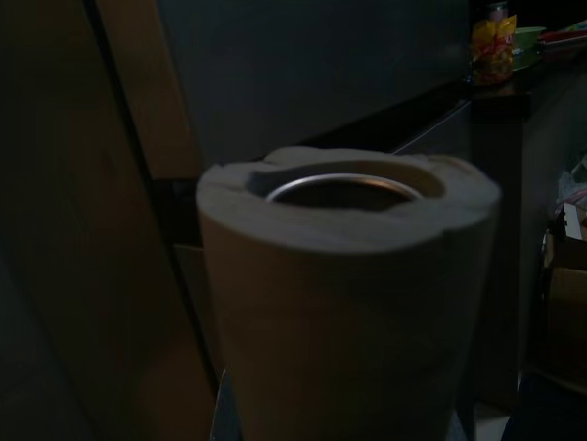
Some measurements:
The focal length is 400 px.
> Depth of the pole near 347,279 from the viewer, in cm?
Approximately 5.1 cm.
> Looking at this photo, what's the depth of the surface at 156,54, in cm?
Approximately 19.5 cm.
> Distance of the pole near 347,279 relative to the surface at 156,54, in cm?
Approximately 18.6 cm.
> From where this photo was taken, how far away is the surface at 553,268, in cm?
Approximately 96.6 cm.
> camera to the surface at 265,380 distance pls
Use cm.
Approximately 6.3 cm.
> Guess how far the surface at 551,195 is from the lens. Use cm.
Approximately 108.3 cm.
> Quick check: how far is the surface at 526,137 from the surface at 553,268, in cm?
Approximately 40.1 cm.
